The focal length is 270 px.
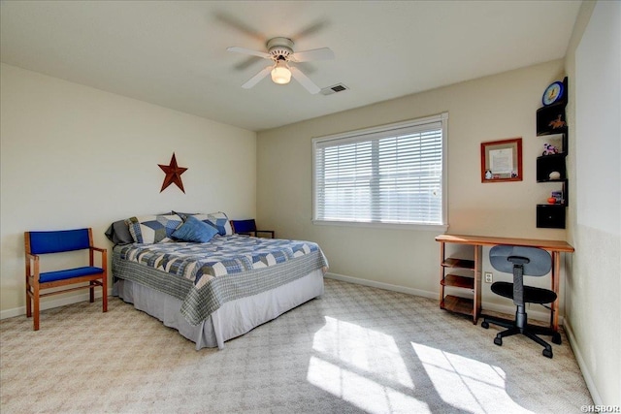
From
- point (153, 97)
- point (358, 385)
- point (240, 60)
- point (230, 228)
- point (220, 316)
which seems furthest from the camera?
point (230, 228)

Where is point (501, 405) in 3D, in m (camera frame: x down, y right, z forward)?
(1.15, 1.10, 1.58)

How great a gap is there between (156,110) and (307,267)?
122 inches

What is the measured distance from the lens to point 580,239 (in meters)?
1.99

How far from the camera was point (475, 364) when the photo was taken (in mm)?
1979

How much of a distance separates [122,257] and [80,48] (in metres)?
2.14

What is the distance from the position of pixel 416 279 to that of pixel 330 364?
6.23 ft

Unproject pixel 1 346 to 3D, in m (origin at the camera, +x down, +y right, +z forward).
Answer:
(1.13, -2.49, 2.21)

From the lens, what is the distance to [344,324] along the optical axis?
266cm

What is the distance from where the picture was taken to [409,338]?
2.36m

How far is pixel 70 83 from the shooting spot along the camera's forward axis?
10.4 feet

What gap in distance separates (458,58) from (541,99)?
3.02 ft

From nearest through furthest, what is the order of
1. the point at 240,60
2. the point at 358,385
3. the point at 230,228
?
1. the point at 358,385
2. the point at 240,60
3. the point at 230,228

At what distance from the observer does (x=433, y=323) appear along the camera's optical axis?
8.71 feet

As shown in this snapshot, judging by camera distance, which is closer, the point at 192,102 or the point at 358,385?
the point at 358,385

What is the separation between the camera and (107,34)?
2.26 meters

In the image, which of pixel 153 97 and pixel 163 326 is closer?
pixel 163 326

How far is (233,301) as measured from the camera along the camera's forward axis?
7.70 feet

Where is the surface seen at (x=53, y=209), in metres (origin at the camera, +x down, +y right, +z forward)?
(0.03, -2.87, 3.06)

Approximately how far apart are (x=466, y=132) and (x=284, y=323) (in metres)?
2.86

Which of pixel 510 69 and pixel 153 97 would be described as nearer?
pixel 510 69

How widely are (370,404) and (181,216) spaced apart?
11.0 ft

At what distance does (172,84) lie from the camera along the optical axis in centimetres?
321
